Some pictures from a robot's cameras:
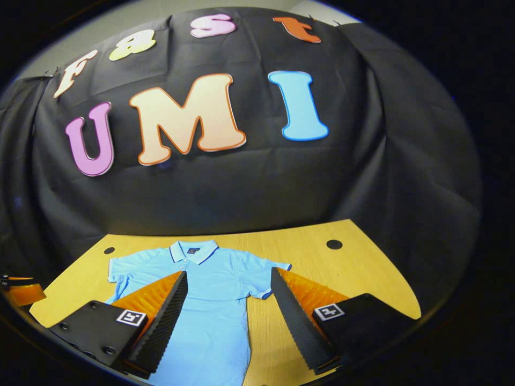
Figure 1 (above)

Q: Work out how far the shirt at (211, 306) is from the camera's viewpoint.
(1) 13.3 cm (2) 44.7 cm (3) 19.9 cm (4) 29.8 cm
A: 4
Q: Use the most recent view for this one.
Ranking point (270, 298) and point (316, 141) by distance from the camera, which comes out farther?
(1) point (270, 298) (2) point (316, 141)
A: 2
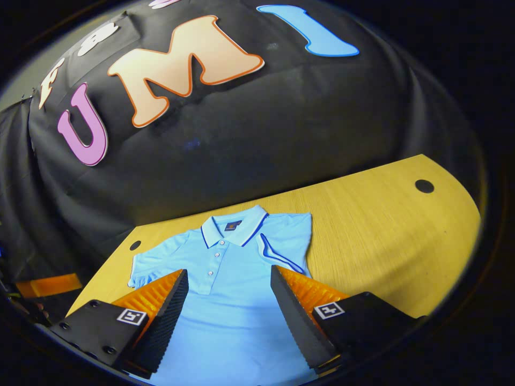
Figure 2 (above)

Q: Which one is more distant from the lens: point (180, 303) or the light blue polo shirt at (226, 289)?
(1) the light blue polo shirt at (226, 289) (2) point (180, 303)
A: 1
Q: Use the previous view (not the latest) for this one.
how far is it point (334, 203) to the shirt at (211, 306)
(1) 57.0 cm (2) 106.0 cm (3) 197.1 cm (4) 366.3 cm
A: 1
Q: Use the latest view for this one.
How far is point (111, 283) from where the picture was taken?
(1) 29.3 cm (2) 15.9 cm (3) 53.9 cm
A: 1
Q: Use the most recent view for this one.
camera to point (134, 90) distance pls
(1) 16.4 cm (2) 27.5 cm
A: 2
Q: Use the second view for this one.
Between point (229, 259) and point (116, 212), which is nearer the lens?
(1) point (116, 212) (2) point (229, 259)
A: 2
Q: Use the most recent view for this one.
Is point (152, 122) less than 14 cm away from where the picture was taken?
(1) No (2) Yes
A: 1
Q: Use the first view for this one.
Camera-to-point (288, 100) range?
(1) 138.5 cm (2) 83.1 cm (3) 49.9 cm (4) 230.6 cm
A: 3
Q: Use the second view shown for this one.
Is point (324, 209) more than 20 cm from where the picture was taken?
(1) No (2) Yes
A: 2
